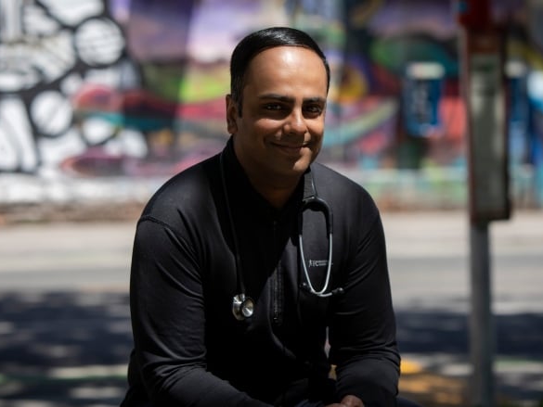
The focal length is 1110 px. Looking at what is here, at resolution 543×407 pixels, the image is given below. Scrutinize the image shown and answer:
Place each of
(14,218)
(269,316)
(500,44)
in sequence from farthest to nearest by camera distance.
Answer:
(14,218)
(500,44)
(269,316)

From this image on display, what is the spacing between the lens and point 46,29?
1968 centimetres

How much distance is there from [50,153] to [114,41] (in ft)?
7.54

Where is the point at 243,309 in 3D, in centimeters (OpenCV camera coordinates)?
(-7, 27, 282)

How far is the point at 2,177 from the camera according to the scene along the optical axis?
19.5m

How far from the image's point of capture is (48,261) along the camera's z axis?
582 inches

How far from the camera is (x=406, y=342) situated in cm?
850

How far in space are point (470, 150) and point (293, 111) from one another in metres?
2.67

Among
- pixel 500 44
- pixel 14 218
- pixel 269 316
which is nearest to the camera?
pixel 269 316

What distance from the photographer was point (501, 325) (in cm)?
924

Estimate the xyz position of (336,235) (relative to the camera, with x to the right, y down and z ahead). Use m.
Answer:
(0.17, 0.08, 2.97)

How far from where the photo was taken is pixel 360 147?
20426 mm

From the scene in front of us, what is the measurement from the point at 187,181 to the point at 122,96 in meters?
17.1

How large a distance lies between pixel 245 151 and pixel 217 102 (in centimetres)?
1728

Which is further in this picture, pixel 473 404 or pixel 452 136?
pixel 452 136

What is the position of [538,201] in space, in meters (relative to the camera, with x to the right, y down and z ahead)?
(5.01, -0.03, 20.78)

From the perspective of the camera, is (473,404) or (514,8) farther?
(514,8)

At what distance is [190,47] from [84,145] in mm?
2588

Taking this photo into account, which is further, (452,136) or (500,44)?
(452,136)

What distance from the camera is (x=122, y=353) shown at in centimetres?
822

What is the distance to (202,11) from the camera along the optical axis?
20.1 metres

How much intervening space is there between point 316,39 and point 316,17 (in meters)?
0.44

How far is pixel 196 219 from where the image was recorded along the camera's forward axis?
285cm
